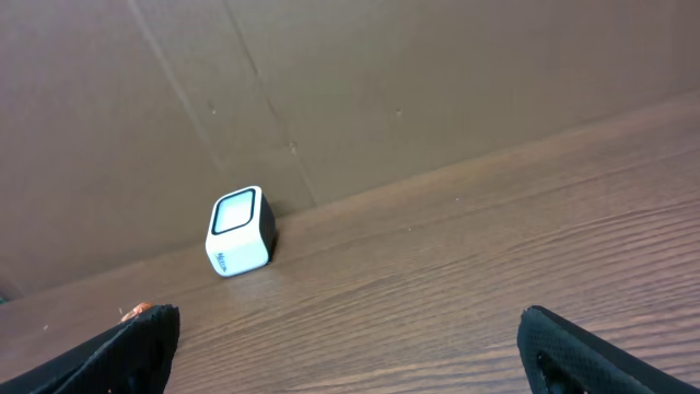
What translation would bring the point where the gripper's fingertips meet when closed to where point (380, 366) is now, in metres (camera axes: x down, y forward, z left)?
(0.115, 0.216, -0.029)

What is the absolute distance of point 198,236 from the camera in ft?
2.40

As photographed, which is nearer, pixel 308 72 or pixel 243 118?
pixel 308 72

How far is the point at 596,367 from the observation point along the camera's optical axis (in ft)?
0.22

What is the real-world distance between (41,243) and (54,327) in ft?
0.85

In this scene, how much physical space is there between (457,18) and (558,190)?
0.29 meters

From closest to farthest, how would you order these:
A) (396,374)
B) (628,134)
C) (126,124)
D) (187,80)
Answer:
(396,374), (628,134), (187,80), (126,124)

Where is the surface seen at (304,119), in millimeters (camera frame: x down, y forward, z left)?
(-130, 609, 72)

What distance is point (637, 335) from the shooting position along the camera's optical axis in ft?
0.84

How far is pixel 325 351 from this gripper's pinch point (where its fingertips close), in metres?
0.28

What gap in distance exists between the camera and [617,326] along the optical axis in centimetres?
26.6

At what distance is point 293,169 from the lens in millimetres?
650

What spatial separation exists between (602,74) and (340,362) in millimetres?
573

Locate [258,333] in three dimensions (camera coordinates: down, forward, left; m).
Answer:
(0.158, 0.406, 0.101)

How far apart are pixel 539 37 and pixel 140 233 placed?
2.677 feet

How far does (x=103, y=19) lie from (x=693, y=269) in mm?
795

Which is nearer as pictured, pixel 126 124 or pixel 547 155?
pixel 547 155

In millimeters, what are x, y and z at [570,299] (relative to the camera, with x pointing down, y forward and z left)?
(89, 301, -191)

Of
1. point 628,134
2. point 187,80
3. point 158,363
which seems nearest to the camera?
point 158,363

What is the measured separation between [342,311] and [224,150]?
39.4 centimetres

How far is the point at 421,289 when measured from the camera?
14.79 inches

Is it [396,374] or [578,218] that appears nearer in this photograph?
[396,374]

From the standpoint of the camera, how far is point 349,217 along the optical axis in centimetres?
58.1

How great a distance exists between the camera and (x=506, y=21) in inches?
20.64

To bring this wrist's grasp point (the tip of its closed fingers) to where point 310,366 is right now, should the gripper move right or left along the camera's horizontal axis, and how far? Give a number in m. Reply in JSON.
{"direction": "left", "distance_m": 0.035}

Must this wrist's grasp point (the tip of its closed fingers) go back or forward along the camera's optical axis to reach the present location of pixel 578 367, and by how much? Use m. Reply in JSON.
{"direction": "back", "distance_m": 0.023}

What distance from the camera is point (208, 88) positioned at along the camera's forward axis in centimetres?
59.5
